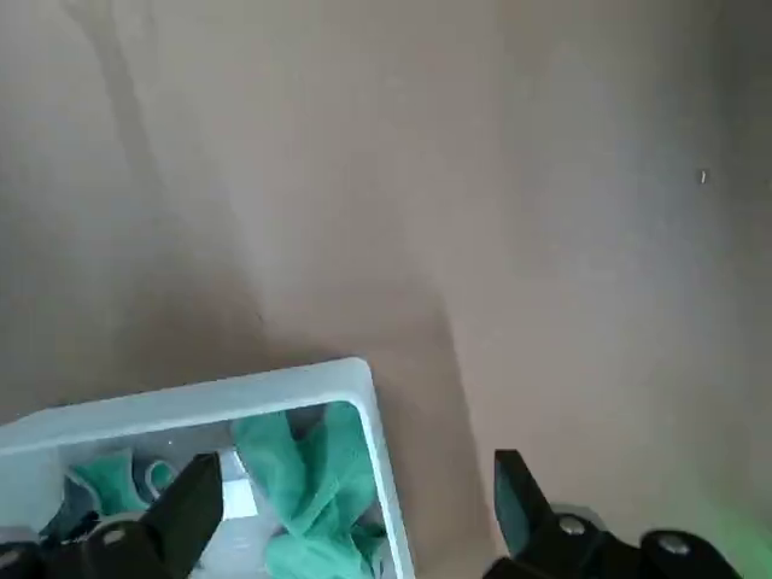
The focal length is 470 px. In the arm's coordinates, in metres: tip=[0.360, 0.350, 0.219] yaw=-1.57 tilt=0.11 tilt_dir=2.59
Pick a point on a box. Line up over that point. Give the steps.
Box: at (182, 410)
Going straight down, the gripper lands at: (393, 303)
Error right in the image ~ -0.139 m
Error up in the image ~ -0.056 m
Image right, in the arm's axes = (cos(yaw), sin(yaw)) = (cos(-1.57), sin(-1.57)) = (0.001, -1.000)
Image up, in the arm's axes = (-sin(yaw), cos(yaw)) = (1.000, 0.001)
Move = error right * image right + error up * image up = -0.139 * (0.001, -1.000) + (-0.056) * (1.000, 0.001) = (-0.056, 0.139) m
New position = tip + move = (0.360, 0.350) + (-0.056, 0.139) = (0.304, 0.489) m
Distance to move = sqrt((-0.056)**2 + 0.139**2) = 0.150 m
Lined up before moving (within 0.02 m)? 0.150 >= 0.02, so no
